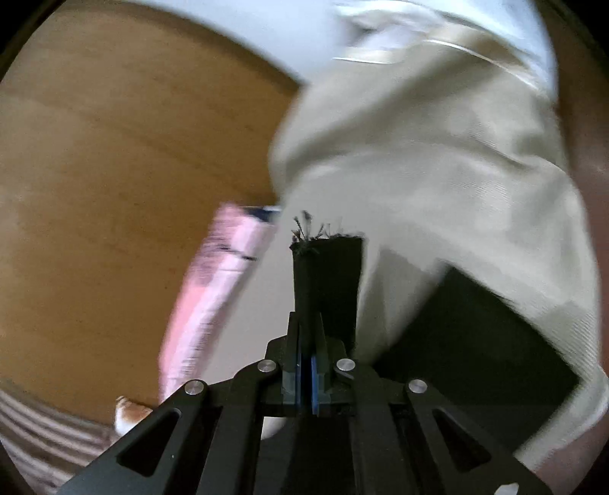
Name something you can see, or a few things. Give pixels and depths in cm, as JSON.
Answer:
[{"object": "pants", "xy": [355, 200], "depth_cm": 33.8}]

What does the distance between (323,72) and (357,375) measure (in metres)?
0.589

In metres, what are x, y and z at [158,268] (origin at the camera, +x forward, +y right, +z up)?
(0.594, -0.420, -0.029)

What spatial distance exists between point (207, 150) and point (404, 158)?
0.441 metres

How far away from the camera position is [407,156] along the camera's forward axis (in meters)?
0.342

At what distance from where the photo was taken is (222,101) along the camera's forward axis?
435mm

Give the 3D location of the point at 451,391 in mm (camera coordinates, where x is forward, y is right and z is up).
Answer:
(150, 128, -115)

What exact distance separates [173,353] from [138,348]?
31.2cm

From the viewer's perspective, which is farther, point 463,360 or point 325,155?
point 325,155

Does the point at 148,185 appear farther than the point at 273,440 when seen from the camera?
Yes

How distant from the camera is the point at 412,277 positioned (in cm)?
22.8

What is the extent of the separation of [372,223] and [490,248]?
15.5 cm

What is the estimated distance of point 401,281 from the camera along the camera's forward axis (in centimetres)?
23.5

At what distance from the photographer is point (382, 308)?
0.791 ft

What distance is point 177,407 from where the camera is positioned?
2.19 inches

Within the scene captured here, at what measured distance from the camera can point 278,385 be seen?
76 millimetres

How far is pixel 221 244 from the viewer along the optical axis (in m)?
0.494

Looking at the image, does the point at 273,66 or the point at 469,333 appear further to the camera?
the point at 273,66
